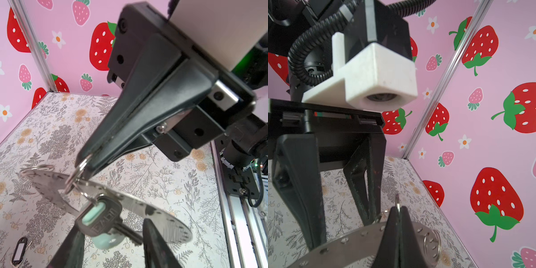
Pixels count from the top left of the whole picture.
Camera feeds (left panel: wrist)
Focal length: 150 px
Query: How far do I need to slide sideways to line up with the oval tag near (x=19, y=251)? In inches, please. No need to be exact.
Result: left by 8
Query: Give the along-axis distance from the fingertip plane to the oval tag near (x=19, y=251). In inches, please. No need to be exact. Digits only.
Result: 5
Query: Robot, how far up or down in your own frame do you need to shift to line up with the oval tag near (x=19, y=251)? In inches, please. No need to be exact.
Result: down by 10
